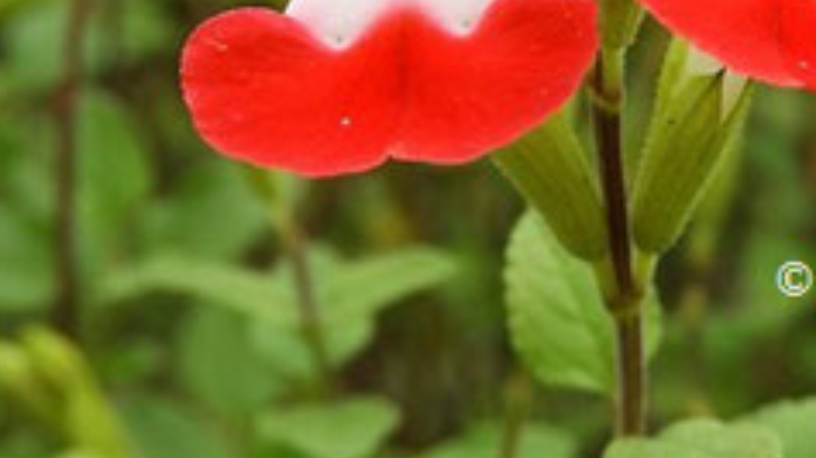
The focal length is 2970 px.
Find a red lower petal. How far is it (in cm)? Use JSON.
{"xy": [387, 84], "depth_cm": 14.2}
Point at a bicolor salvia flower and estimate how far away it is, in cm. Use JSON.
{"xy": [390, 12], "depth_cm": 14.5}
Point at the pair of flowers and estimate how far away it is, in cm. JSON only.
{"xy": [535, 36], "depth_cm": 13.7}
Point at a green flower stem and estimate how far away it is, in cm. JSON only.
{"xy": [628, 363], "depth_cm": 15.7}
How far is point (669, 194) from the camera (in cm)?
15.2
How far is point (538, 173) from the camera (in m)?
0.150
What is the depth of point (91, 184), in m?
0.238
